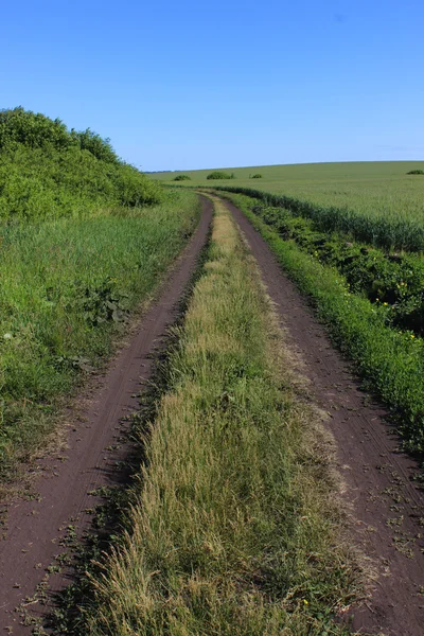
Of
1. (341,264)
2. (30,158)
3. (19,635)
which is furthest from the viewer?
(30,158)

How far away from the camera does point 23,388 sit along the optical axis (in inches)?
250

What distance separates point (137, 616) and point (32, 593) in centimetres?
90

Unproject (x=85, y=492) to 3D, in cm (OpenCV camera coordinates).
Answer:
(-111, 153, 467)

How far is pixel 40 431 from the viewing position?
5.64 m

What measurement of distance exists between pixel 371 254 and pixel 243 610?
40.6ft

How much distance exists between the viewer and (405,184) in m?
45.8

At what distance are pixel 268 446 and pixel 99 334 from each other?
15.0 feet

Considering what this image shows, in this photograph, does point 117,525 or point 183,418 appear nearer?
point 117,525

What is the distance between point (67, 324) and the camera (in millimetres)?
8398

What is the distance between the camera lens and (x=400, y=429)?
18.6 feet

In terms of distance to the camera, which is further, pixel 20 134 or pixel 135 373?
pixel 20 134

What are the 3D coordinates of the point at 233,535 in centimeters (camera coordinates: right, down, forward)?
(15, 154, 376)

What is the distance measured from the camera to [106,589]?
3184 mm

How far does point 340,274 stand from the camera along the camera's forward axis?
14.0 m

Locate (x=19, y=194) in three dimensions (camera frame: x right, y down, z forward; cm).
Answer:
(-593, -381, 1638)

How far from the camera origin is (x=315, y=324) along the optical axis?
9.71 m

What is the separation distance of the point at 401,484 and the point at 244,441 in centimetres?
143

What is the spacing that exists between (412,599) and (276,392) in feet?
9.82

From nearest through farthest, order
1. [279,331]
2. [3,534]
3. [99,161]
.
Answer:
[3,534] < [279,331] < [99,161]

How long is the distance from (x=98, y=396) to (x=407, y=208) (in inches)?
695

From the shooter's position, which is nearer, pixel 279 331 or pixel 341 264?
pixel 279 331

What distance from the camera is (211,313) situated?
8930 millimetres
